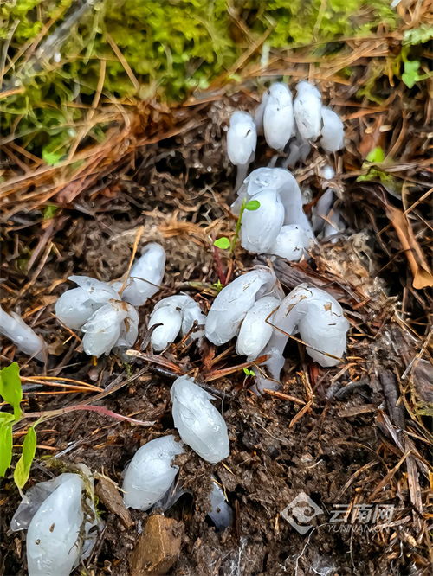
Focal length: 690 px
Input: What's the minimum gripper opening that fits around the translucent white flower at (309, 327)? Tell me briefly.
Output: Approximately 23 mm.
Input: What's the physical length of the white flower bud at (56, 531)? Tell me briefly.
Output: Probably 26 mm.
